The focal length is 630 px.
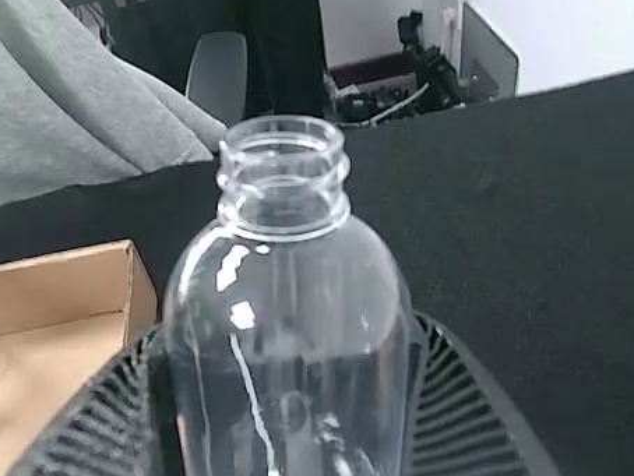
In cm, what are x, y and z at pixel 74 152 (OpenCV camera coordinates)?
(-16.7, -5.9, 43.4)

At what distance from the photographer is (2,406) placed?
1.187ft

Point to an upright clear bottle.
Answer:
(281, 313)

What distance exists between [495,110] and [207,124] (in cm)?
21.8

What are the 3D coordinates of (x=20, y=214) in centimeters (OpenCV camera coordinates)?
(-22.5, -1.8, 47.8)

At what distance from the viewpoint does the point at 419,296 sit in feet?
1.162

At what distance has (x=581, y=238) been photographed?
1.180ft

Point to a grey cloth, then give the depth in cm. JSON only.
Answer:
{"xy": [21, 91], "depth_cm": 38.8}

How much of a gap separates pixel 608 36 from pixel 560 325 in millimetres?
566

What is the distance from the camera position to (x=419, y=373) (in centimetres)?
10.8

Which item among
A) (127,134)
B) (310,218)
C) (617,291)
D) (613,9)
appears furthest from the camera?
(613,9)

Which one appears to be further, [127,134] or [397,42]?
[397,42]

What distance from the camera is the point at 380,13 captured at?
1353 mm

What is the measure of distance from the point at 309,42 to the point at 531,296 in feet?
2.317

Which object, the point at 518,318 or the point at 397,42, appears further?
the point at 397,42

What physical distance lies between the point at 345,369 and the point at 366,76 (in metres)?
1.405

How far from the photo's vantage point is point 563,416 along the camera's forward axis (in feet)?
0.964

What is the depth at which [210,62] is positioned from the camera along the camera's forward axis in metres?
0.688

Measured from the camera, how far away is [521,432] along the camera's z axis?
94 mm
